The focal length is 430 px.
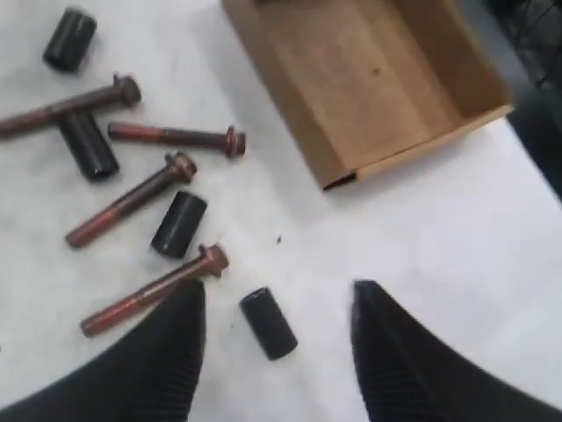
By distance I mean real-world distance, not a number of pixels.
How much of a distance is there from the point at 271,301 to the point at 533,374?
197mm

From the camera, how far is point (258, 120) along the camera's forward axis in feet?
0.908

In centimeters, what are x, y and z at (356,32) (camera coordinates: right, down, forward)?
(5.7, -12.3, 33.2)

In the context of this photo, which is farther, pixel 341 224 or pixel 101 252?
pixel 341 224

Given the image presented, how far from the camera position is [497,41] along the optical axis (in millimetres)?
398

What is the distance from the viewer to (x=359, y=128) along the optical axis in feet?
0.991

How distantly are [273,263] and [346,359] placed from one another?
6.9 cm

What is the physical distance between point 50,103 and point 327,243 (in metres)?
0.175

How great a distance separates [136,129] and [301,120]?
3.78 inches

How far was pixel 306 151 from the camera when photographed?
0.901 feet

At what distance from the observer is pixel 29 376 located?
19.2cm

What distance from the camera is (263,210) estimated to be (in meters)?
0.257

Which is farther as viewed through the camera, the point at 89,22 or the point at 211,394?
the point at 89,22

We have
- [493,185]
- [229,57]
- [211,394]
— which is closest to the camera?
[211,394]

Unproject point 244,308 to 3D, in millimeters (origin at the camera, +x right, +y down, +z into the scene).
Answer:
(-20, 61, 229)

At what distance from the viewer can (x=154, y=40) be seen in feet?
0.879

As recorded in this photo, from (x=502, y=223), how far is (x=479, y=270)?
46 mm

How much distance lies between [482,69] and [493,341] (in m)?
0.193

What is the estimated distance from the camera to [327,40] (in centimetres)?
31.9

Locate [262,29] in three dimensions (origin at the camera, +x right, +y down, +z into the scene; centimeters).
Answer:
(-1.2, -9.7, 25.9)

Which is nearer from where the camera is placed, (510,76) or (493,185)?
(493,185)

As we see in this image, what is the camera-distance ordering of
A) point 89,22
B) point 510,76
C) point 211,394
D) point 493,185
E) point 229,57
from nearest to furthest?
point 211,394 < point 89,22 < point 229,57 < point 493,185 < point 510,76

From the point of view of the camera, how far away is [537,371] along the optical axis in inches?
11.62
